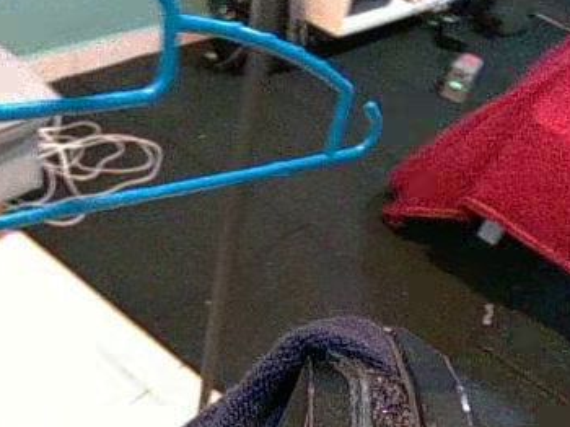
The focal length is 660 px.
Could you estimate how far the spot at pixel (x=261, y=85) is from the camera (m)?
Roughly 0.596 metres.
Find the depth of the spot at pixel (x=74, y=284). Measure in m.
Around 1.203 metres.
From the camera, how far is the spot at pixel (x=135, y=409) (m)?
Looks like 1.028 metres.
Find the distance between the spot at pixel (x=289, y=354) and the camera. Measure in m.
Roughly 0.096 metres from the viewpoint.
